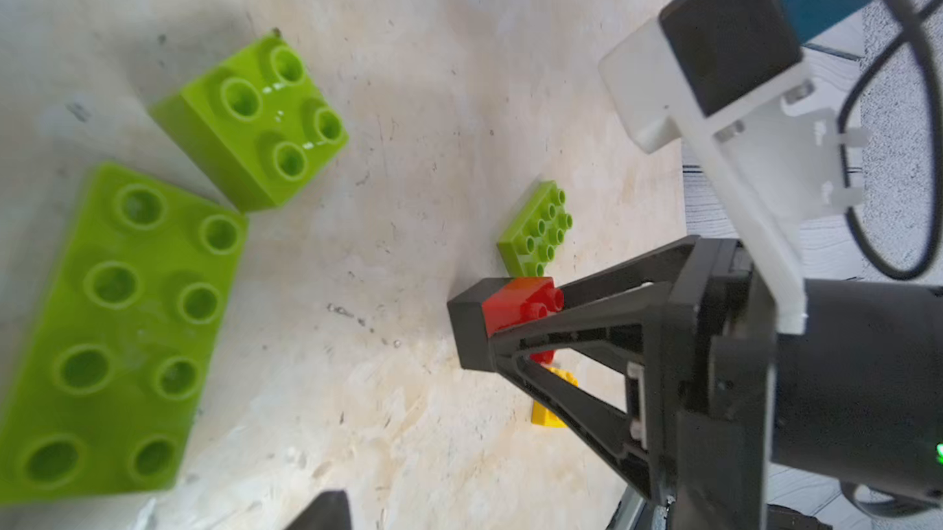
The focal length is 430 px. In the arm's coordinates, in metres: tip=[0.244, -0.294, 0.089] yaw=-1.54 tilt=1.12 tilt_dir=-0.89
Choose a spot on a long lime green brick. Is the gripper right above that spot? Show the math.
Long lime green brick: pixel (97, 416)
Where the gripper would land: (304, 449)
Gap right in the image ≈ -0.052 m
Gap up in the image ≈ 0.021 m
Image right, in the arm's axes = (cos(yaw), sin(yaw)) = (cos(-1.54), sin(-1.54)) = (0.031, -1.000)
Image up, in the arm's axes = (-sin(yaw), cos(yaw)) = (1.000, 0.031)
Move = gap right × image right + gap up × image up = -0.052 × (0.031, -1.000) + 0.021 × (1.000, 0.031) = (0.019, 0.053) m
Target = tip + move = (0.244, -0.294) + (0.019, 0.053) = (0.263, -0.241) m
Distance to move = √(0.019² + 0.053²) = 0.056 m
Lined up (within 0.02 m)? 0.056 ≥ 0.02, so no
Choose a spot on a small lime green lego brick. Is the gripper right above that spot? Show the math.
Small lime green lego brick: pixel (534, 236)
Where the gripper would land: (304, 449)
Gap right in the image ≈ 0.123 m
Gap up in the image ≈ 0.076 m
Image right, in the arm's axes = (cos(yaw), sin(yaw)) = (cos(-1.54), sin(-1.54)) = (0.031, -1.000)
Image up, in the arm's axes = (-sin(yaw), cos(yaw)) = (1.000, 0.031)
Move = gap right × image right + gap up × image up = 0.123 × (0.031, -1.000) + 0.076 × (1.000, 0.031) = (0.080, -0.121) m
Target = tip + move = (0.244, -0.294) + (0.080, -0.121) = (0.324, -0.415) m
Distance to move = √(0.080² + (-0.121)²) = 0.145 m
Lined up (within 0.02 m)? 0.145 ≥ 0.02, so no
